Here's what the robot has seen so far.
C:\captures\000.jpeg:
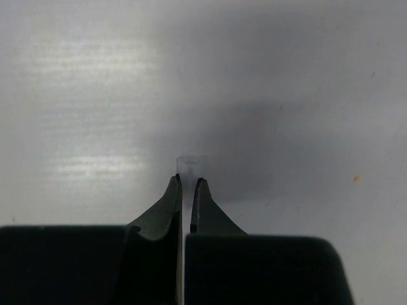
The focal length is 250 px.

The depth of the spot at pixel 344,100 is 14.5 cm.
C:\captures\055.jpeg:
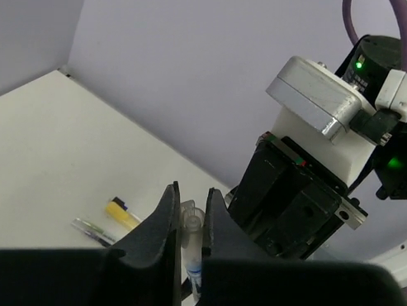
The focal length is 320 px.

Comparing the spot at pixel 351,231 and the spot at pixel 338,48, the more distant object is the spot at pixel 351,231.
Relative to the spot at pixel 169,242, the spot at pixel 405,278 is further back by 38.0 cm.
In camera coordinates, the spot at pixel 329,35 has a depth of 62.3 cm.
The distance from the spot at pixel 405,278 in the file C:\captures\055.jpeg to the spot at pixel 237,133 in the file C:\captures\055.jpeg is 46.0 cm.
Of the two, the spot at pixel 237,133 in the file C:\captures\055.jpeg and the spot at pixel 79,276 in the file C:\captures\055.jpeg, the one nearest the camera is the spot at pixel 79,276 in the file C:\captures\055.jpeg.
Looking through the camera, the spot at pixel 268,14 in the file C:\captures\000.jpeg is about 12.6 cm away.
